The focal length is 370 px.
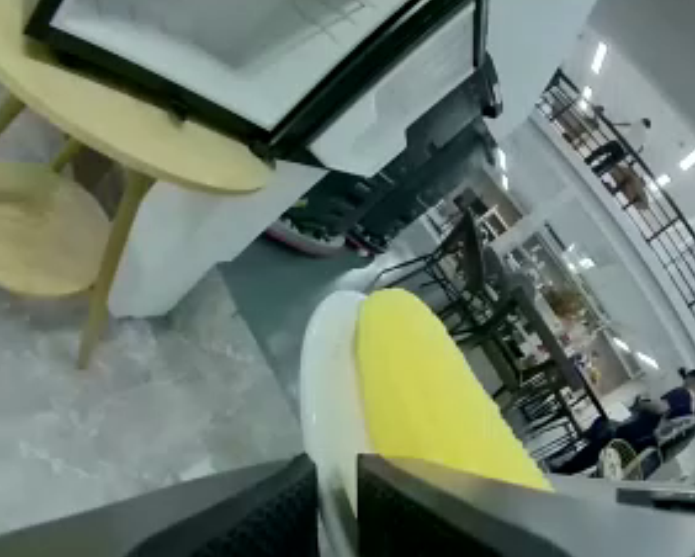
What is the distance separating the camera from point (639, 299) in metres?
4.881

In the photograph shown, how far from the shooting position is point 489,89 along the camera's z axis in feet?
3.981

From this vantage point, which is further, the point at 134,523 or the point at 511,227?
the point at 511,227

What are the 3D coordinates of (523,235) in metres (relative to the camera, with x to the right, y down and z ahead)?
(2.720, -0.664, 5.463)

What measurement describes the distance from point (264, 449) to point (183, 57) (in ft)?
3.181

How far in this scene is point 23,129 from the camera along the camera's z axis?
1.020 m

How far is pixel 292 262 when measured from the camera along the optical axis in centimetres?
146.2

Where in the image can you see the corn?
[437, 388]

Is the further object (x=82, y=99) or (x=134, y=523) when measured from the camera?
(x=82, y=99)

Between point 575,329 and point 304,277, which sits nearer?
point 304,277

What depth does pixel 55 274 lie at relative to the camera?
625 mm

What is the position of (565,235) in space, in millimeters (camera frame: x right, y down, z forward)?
(3346, -659, 5280)

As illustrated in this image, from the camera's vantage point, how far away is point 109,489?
0.699 m

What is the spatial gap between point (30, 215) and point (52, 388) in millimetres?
412

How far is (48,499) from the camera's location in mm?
575

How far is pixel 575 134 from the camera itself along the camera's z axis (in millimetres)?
5104

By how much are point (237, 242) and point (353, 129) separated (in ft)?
1.821

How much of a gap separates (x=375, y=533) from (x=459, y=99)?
1.441 meters
